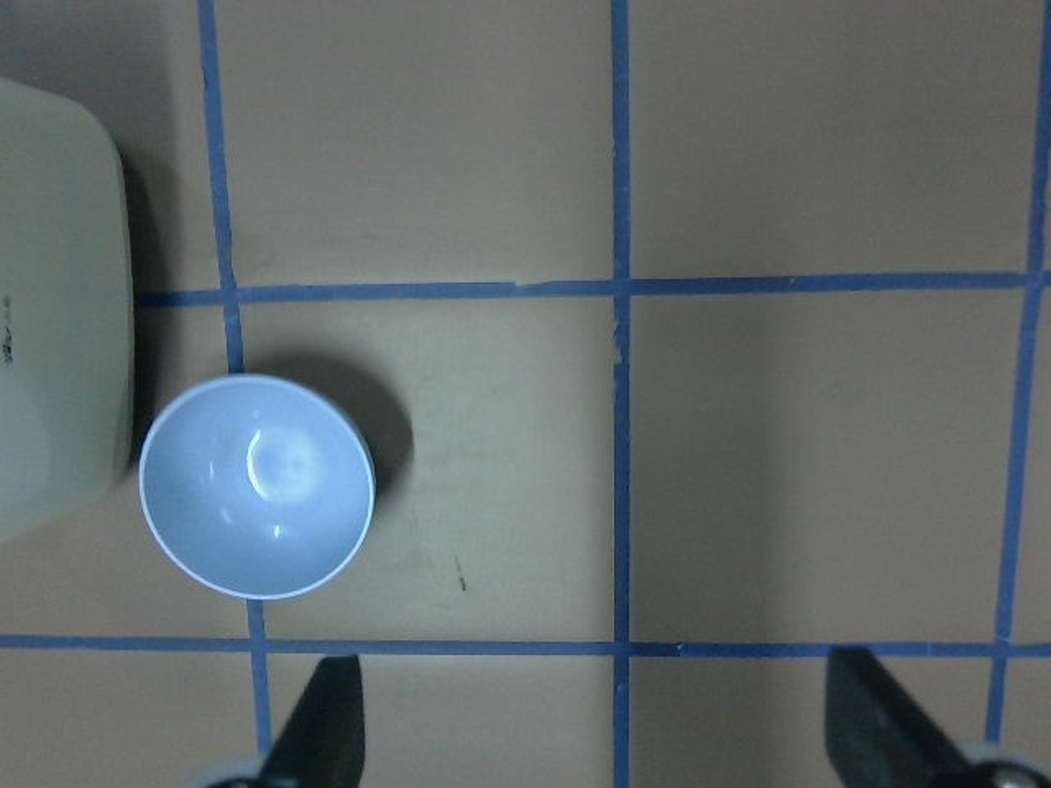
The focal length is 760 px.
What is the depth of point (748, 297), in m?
0.458
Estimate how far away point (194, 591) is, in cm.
51.2
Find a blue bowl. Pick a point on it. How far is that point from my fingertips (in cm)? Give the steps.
Where the fingertips would meet: at (588, 670), depth ≈ 16.0 cm
Blue bowl: at (257, 476), depth ≈ 49.3 cm
Ahead = object depth − fingertip depth = 49.3 − 16.0 = 33.3 cm
Right of the fingertips ≈ -18.9 cm
Down from the fingertips ≈ -0.6 cm
Straight-line distance = √(ahead² + right² + down²) = √(33.3² + (-18.9)² + (-0.6)²) = 38.3 cm
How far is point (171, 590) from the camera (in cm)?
51.2
